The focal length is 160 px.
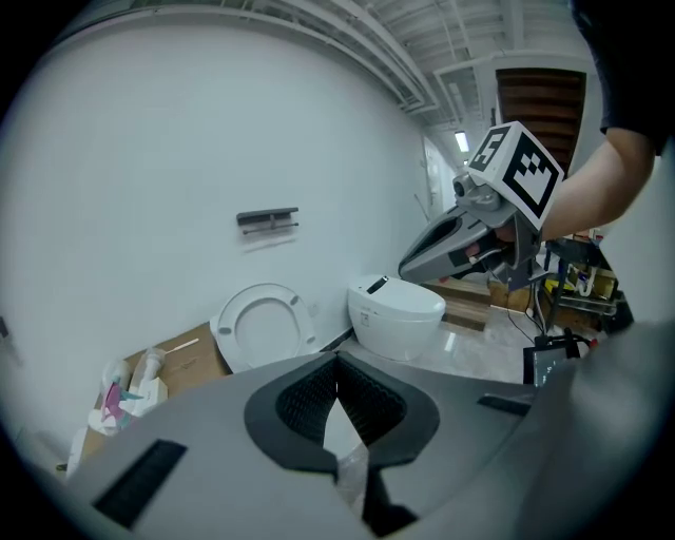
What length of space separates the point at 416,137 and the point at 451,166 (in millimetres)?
2975

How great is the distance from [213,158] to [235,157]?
107 millimetres

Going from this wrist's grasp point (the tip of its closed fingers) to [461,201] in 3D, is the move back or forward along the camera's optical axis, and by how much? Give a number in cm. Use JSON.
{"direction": "forward", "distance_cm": 3.7}

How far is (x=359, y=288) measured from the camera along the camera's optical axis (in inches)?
43.97

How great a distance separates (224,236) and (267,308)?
400 millimetres

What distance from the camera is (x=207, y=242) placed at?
0.590 meters

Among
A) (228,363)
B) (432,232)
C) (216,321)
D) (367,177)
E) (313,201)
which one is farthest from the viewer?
(367,177)

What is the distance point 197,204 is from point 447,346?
1.814 meters

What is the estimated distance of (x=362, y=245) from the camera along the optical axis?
51.93 inches

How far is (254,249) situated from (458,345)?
1.585 metres

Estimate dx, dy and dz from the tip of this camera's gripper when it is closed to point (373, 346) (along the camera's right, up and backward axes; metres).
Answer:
(0.269, -0.517, -1.020)

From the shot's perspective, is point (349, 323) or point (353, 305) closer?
point (353, 305)

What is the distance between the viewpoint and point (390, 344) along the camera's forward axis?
1.013 m

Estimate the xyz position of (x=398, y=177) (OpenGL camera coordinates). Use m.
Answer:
(0.703, 1.087, -1.627)

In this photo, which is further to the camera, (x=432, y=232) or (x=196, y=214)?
(x=196, y=214)

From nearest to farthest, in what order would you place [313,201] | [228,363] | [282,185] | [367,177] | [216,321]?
[228,363]
[216,321]
[282,185]
[313,201]
[367,177]

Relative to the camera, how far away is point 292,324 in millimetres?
663

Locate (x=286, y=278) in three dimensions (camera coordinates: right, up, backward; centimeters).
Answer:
(-29.3, -4.3, -89.3)

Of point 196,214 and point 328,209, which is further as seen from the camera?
point 328,209

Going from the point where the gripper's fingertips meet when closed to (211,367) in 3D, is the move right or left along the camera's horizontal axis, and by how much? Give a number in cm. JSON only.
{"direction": "left", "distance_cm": 41.2}

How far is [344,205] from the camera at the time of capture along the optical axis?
1.119 metres

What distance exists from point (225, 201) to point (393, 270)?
167.7cm

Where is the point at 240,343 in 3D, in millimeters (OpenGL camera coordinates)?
(-361, -270, -517)

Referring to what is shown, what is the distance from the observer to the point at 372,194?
1338 mm

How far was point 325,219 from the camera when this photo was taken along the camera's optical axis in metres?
1.023

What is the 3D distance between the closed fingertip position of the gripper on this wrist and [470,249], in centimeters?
13.2

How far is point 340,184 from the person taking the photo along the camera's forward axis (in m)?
1.065
